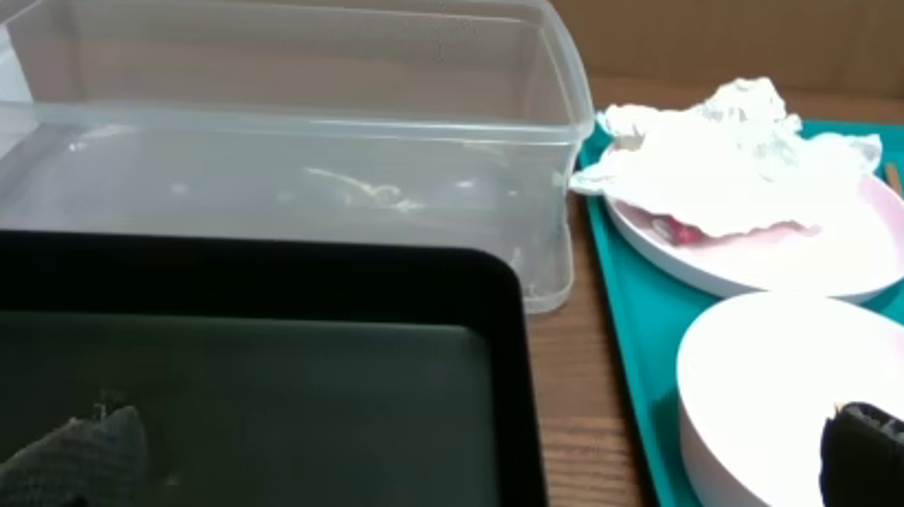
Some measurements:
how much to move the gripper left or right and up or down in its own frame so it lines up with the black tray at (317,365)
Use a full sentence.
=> The sideways and vertical offset from the gripper's axis to the black tray at (317,365) is 7.6 cm to the left and 14.2 cm down.
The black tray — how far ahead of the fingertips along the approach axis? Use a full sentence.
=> The forward offset of the black tray from the gripper's fingertips along the gripper's pointing direction is 17.8 cm.
